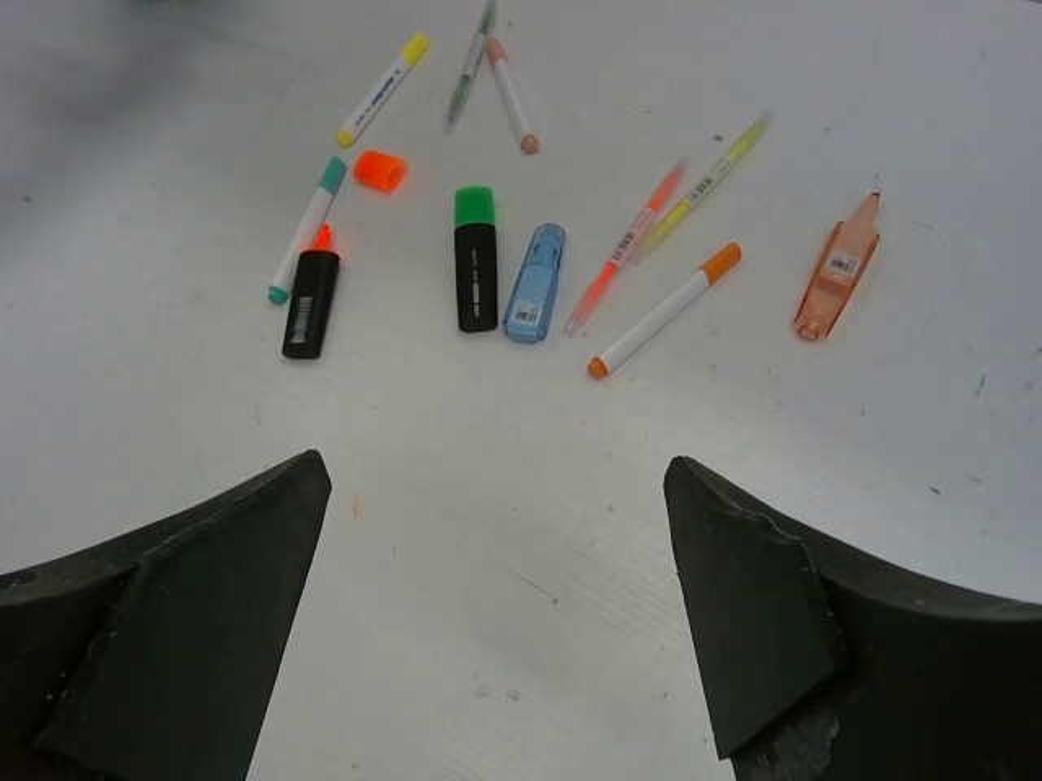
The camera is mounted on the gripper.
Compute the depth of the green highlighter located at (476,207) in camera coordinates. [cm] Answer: 41.8 cm
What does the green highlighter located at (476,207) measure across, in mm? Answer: 25 mm
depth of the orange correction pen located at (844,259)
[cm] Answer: 37.1 cm
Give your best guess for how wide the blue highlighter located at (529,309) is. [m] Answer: 0.025 m
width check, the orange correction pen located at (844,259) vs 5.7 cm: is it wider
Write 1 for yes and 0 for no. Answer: 0
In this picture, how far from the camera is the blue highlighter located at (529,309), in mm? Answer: 381 mm
